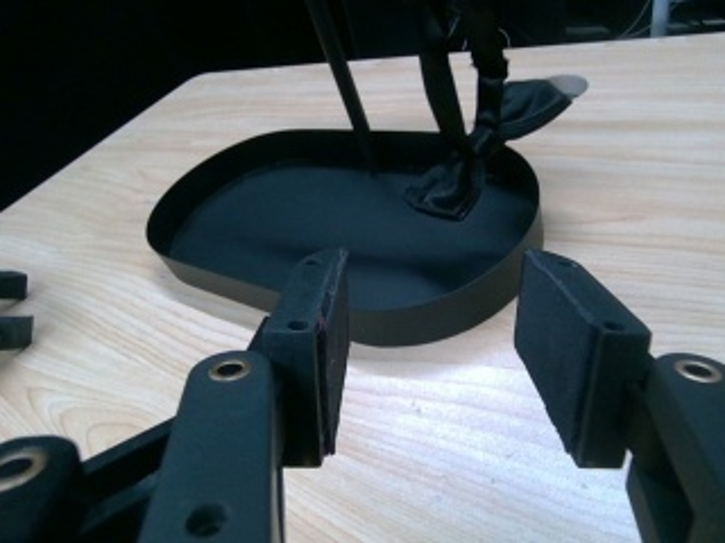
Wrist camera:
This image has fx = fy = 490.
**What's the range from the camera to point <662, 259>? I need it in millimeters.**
roughly 238 mm

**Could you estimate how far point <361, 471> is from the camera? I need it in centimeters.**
roughly 21 cm

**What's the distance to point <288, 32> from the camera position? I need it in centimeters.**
roughly 154 cm

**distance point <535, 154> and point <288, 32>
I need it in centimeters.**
roughly 142 cm

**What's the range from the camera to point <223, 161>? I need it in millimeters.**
roughly 428 mm

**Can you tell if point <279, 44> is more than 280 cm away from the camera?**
no

